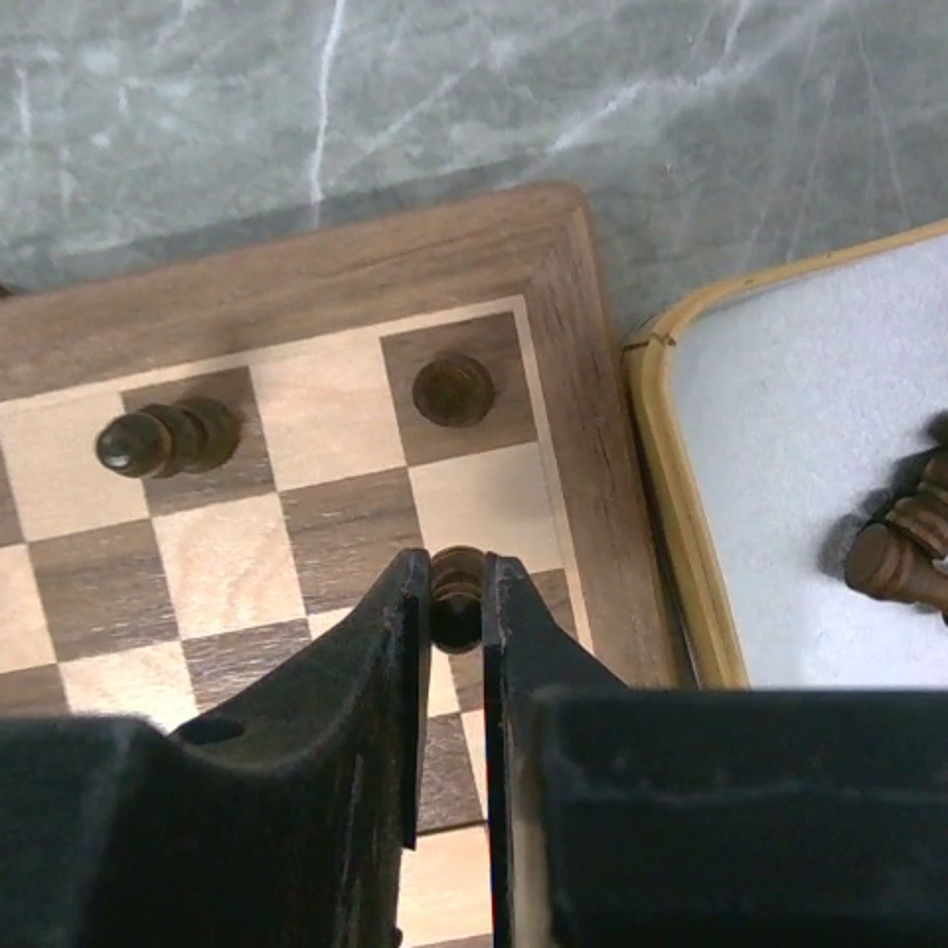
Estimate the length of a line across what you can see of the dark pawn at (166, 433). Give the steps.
Real size ≈ 1.4 cm
Edge pixels: (162, 405), (172, 475)
Apparent size = sqrt((172 - 162)^2 + (475 - 405)^2) = 71 px
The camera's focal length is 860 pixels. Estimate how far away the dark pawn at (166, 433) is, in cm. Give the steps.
Depth = focal length * real size / apparent size = 860 * 1.4 / 71 = 17.0 cm
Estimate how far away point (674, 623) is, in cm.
20.4
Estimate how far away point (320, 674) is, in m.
0.094
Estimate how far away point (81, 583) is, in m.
0.201
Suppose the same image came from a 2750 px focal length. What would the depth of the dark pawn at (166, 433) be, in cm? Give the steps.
Depth = focal length * real size / apparent size = 2750 * 1.4 / 71 = 54.2 cm
